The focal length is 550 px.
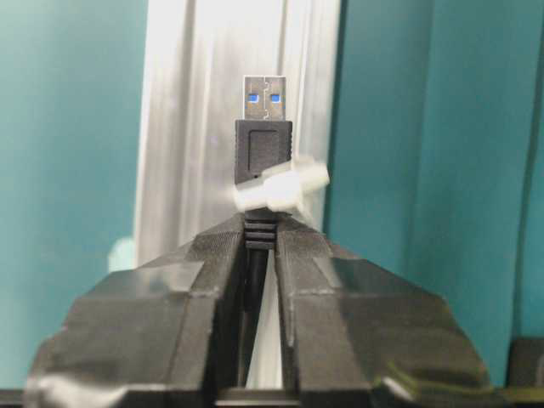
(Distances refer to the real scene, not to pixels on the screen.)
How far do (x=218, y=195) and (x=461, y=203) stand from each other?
0.099 meters

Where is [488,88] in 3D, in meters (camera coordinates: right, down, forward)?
(0.087, -0.049, 0.220)

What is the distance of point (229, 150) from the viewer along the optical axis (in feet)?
0.626

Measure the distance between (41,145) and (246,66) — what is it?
77 millimetres

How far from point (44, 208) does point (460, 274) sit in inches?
6.32

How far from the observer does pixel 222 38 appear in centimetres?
19.0

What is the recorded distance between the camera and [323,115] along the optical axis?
18.6 cm

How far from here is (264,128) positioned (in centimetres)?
14.1

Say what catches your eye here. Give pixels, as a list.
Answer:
- white ring (285, 189)
- USB cable (262, 153)

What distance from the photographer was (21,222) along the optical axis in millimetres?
194

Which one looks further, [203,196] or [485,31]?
[485,31]

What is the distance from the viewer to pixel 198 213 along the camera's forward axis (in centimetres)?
19.1

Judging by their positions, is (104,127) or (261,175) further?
(104,127)

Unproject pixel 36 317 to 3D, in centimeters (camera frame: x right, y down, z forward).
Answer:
(-8.3, 3.8, 19.7)

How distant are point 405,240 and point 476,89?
66 millimetres

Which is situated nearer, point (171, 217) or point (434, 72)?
point (171, 217)

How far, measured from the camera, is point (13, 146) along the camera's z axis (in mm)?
192

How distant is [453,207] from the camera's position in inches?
8.66
